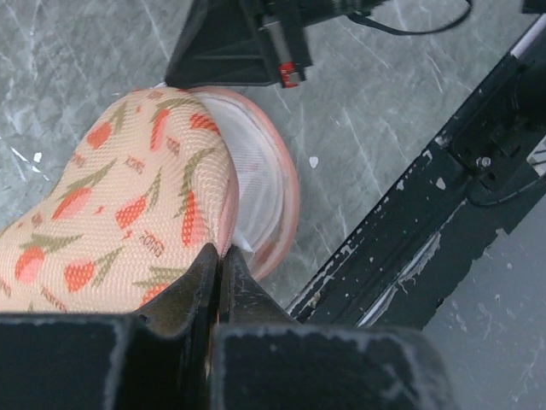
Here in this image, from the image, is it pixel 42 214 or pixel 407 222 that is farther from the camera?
pixel 407 222

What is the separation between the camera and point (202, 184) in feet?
0.522

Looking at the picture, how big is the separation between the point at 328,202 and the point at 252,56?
169mm

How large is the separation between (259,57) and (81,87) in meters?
0.177

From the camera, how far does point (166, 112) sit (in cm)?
20.7

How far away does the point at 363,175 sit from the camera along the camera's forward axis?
359 mm

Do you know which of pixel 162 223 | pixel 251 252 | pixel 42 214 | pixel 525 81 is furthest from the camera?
pixel 525 81

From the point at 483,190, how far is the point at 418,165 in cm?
7.2

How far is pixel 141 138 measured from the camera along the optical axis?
0.213 meters

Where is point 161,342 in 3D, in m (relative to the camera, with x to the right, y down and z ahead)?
(-0.013, 0.016, 0.041)

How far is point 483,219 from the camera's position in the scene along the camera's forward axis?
381 millimetres

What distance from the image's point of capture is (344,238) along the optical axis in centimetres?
35.6

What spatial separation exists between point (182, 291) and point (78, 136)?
0.271 meters

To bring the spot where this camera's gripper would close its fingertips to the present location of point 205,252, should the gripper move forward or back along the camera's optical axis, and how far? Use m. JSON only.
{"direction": "back", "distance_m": 0.023}

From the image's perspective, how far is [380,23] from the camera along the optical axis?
0.359 metres

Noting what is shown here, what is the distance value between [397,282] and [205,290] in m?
0.307

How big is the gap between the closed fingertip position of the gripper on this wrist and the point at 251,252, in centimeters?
13.1

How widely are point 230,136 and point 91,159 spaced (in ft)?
0.331

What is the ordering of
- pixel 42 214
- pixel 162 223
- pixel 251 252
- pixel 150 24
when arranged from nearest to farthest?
pixel 162 223 → pixel 42 214 → pixel 251 252 → pixel 150 24

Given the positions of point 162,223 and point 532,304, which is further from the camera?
point 532,304

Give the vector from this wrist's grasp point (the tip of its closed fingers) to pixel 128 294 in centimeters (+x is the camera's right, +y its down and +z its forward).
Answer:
(-4.6, 2.2, 1.3)

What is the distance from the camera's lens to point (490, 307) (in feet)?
1.264

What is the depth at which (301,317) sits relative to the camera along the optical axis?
349 millimetres

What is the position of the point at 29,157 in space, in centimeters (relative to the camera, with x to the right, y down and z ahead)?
(-20.9, -4.1, 29.6)

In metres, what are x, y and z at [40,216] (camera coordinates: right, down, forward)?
(-0.153, 0.008, 0.229)

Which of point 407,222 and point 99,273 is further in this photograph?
point 407,222

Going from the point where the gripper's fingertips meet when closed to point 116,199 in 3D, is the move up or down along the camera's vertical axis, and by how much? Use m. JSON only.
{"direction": "up", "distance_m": 0.022}
